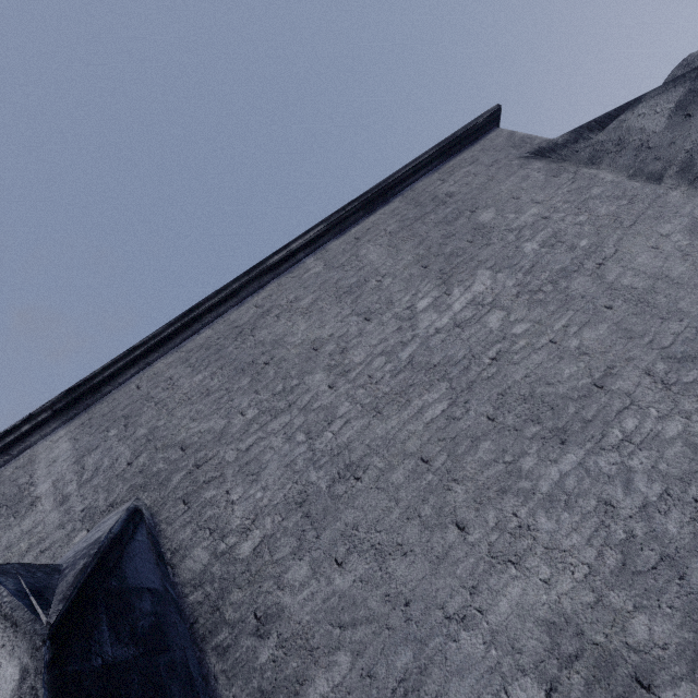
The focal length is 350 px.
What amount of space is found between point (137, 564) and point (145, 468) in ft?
3.43

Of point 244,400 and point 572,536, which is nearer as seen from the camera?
point 572,536

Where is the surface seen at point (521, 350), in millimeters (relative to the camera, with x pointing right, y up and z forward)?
(1584, -15, 3197)

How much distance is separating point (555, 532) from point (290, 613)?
1.89 meters

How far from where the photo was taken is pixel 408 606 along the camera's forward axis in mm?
2287

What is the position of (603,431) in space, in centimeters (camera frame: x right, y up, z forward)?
(193, -63, 265)

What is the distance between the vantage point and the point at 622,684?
189cm

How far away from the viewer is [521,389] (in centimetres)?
298

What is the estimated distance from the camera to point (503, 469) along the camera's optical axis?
2646 mm

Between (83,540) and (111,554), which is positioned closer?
(111,554)

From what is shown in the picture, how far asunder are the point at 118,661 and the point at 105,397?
9.48ft

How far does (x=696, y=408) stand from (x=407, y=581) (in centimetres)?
248

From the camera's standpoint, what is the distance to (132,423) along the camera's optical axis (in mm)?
3693

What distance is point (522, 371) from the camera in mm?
3076

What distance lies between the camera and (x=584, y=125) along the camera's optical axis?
453 cm

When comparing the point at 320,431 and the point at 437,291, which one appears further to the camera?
the point at 437,291

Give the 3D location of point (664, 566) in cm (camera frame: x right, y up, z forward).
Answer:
(193, -133, 213)

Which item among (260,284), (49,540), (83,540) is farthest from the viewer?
(260,284)

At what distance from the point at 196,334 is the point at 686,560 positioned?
4720 mm

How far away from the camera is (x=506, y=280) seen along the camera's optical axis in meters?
3.72

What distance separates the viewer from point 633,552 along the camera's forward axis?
7.23 feet

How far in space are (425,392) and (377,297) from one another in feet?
4.38

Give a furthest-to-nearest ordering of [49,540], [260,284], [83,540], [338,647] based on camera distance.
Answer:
[260,284] > [49,540] > [83,540] > [338,647]
